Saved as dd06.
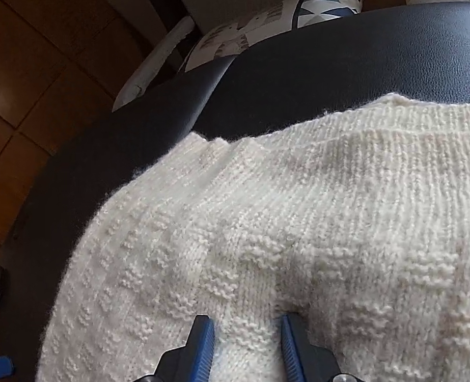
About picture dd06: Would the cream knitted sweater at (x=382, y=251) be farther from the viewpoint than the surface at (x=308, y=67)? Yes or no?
no
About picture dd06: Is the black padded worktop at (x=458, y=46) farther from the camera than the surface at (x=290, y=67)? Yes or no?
no
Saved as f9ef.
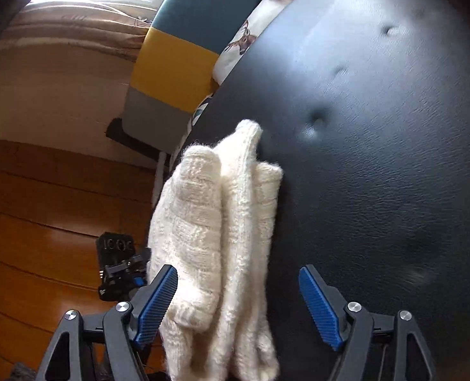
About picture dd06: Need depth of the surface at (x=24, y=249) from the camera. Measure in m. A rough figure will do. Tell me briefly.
Approximately 0.55 m.
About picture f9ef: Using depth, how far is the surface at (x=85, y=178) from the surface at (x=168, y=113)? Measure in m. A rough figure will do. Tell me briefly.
Best guess: 0.99 m.
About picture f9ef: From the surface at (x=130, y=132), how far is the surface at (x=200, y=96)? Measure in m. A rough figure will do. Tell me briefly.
Somewhere around 0.57 m.
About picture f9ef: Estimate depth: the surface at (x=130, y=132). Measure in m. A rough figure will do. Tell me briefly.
1.14 m.
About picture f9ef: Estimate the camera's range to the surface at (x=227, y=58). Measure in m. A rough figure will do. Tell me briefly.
Estimated at 0.61 m.
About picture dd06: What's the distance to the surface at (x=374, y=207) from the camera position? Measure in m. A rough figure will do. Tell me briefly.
Estimated at 0.11 m.
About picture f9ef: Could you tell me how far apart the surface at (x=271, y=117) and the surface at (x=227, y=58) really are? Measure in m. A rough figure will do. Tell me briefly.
Roughly 0.60 m.
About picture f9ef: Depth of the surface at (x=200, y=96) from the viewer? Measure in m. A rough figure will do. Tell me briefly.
0.92 m.
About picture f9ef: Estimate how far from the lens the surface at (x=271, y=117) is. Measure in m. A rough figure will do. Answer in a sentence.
I'd estimate 0.18 m.
